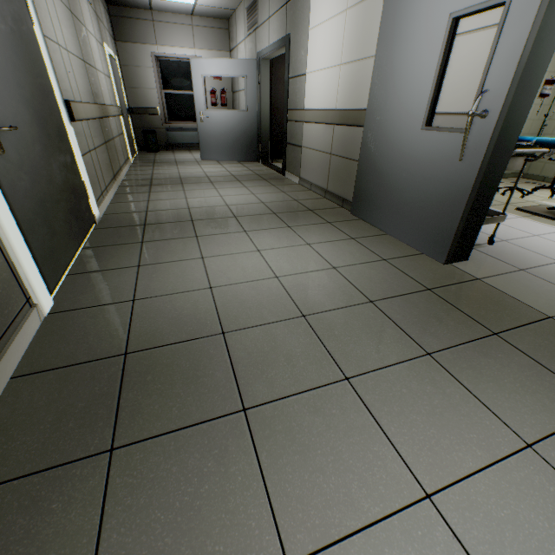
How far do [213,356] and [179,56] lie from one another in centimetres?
948

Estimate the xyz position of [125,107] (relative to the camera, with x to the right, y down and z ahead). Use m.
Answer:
(-3.82, -4.25, 6.96)

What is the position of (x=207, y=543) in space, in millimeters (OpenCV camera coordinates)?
(-203, 774, 808)

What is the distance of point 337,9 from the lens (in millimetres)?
3273

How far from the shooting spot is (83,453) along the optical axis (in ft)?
3.32

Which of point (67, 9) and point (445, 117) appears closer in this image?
point (445, 117)

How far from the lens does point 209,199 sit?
4.00 meters

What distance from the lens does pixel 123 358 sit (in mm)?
1400

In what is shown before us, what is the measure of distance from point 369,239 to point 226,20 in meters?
8.71

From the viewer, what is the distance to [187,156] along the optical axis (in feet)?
25.3

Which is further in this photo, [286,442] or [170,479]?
[286,442]

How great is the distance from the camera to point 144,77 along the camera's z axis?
7762mm

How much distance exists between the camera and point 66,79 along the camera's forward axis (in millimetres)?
2828

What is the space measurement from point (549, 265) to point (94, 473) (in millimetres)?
3409

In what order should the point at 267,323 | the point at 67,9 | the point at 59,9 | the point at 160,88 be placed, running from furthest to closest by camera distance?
1. the point at 160,88
2. the point at 67,9
3. the point at 59,9
4. the point at 267,323

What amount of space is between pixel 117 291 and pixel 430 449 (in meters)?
1.97

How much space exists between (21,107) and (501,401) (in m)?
3.18

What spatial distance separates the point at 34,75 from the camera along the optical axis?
206 centimetres

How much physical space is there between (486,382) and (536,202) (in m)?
4.49

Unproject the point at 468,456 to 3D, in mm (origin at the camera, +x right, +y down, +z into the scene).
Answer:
(711, 666, 1032)

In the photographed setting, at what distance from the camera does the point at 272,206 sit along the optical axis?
374 cm

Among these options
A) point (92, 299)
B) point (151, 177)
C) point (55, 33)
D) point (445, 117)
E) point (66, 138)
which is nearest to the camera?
point (92, 299)

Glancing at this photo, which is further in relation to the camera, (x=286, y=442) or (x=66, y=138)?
(x=66, y=138)
